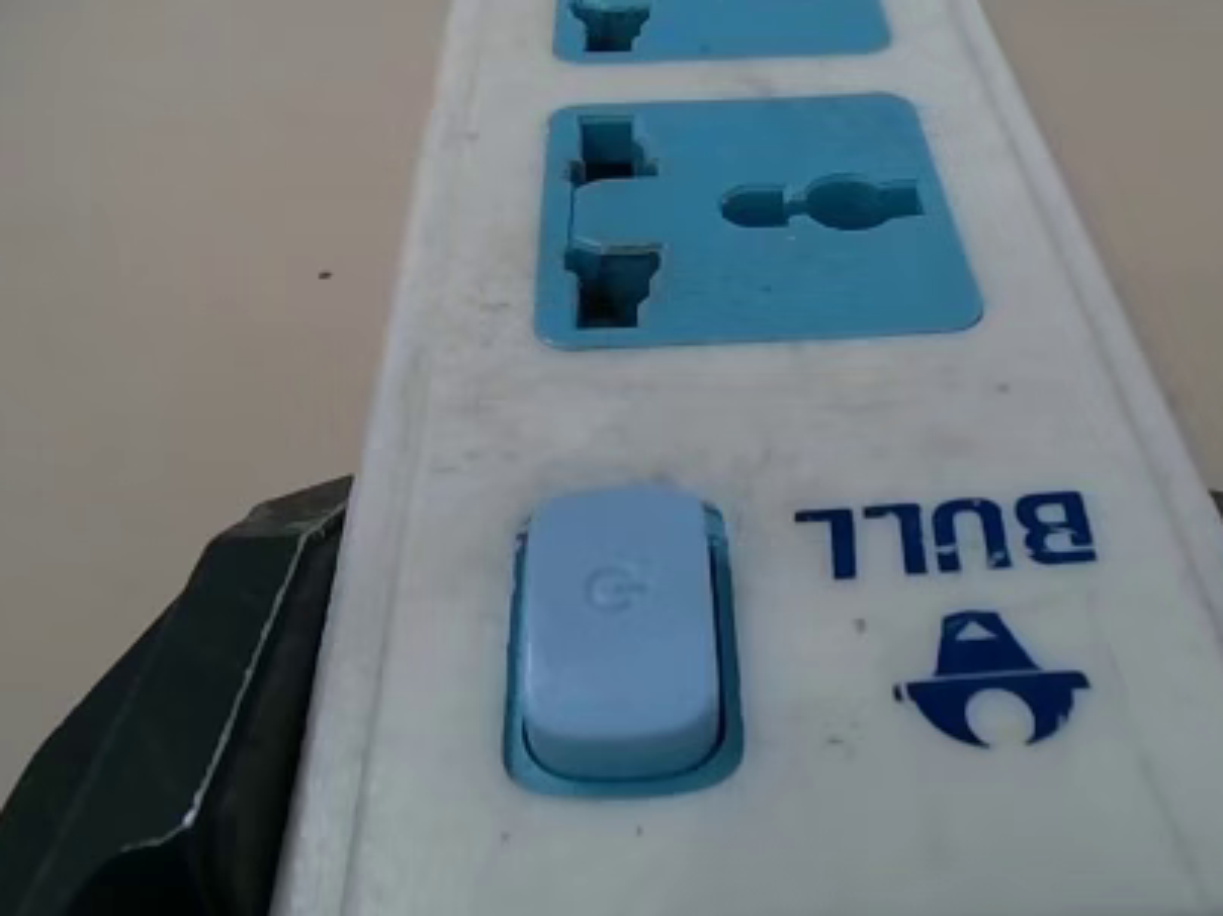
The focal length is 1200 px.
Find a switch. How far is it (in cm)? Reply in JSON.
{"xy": [617, 680], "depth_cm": 6.4}
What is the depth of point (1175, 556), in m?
0.070
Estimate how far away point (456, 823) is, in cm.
6.2
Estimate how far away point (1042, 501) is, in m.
0.073
